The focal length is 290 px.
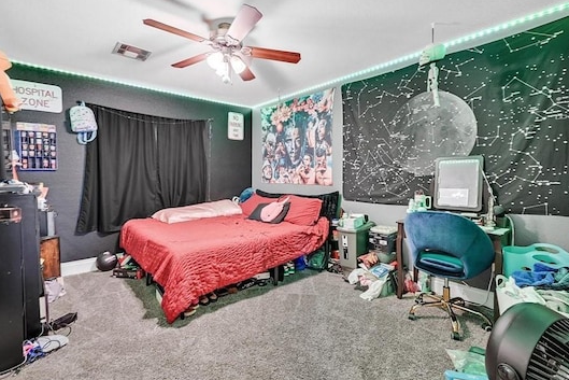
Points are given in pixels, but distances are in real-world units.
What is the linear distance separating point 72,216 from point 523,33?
4.82m

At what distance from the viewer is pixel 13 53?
2744 mm

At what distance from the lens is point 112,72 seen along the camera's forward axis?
3.30 metres

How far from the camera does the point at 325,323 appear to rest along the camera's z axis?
7.37 ft

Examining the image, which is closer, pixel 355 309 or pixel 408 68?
pixel 355 309

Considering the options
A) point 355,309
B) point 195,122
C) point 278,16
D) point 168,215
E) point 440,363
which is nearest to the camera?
point 440,363

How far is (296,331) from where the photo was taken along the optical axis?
84.4 inches

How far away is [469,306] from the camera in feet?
8.14

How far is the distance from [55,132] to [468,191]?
4.37 meters

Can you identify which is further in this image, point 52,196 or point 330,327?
point 52,196

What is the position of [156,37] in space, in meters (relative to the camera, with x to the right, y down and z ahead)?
(-1.09, -1.30, 2.40)

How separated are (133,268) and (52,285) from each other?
0.75 m

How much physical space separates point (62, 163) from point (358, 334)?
364cm

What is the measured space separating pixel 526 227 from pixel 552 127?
78 centimetres

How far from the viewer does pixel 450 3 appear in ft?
6.42

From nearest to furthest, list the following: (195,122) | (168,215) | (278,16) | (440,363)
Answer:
(440,363)
(278,16)
(168,215)
(195,122)

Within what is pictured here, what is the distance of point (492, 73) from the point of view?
94.3 inches

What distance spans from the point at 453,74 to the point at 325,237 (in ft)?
6.91

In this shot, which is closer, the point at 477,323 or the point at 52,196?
the point at 477,323

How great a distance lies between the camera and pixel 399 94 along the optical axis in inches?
118

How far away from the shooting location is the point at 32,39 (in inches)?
95.9

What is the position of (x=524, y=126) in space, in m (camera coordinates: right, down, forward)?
(1.89, -0.50, 2.25)

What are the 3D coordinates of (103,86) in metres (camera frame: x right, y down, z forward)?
(-2.26, -1.30, 3.55)
